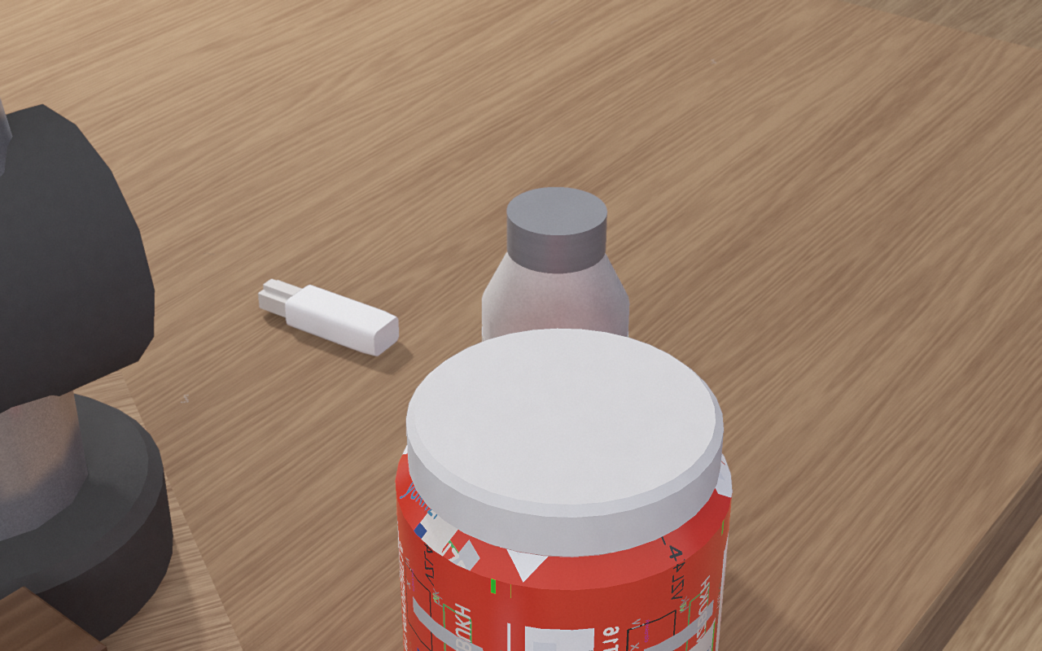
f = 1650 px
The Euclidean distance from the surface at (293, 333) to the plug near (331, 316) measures 20 mm.
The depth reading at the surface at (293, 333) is 625 mm.
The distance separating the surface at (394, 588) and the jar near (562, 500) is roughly 158 mm.
